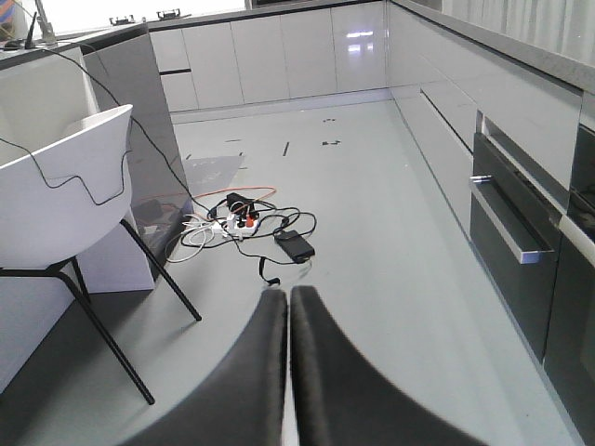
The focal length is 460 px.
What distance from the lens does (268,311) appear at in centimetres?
10.1

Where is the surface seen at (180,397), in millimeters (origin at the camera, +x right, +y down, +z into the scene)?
(-297, 537, 1289)

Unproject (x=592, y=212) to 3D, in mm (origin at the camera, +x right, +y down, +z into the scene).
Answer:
(531, 13, 804)

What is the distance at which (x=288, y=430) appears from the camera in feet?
3.783

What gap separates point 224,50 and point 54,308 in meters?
2.630

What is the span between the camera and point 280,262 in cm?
183.4

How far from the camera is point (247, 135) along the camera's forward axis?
136.50 inches

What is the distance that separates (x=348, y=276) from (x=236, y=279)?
428 millimetres

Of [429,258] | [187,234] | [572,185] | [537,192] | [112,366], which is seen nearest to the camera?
[572,185]

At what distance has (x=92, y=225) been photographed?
3.841 ft

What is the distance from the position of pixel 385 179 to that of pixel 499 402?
4.655 feet

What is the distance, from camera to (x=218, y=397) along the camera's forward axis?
0.070 metres

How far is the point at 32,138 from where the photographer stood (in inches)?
58.23

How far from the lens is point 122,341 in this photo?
60.63 inches

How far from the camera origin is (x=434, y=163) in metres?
2.269

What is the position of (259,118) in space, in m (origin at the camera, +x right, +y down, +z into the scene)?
(-0.229, -0.725, 3.837)

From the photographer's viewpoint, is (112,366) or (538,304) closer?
(538,304)

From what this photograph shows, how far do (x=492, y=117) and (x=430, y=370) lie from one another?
2.378 feet

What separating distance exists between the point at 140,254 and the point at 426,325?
1.043 metres

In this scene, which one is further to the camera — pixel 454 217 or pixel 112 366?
pixel 454 217

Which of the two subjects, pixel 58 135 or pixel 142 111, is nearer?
pixel 58 135

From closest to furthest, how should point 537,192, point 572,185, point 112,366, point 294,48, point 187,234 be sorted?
point 572,185 < point 537,192 < point 112,366 < point 187,234 < point 294,48

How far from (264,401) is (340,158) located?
2738 mm
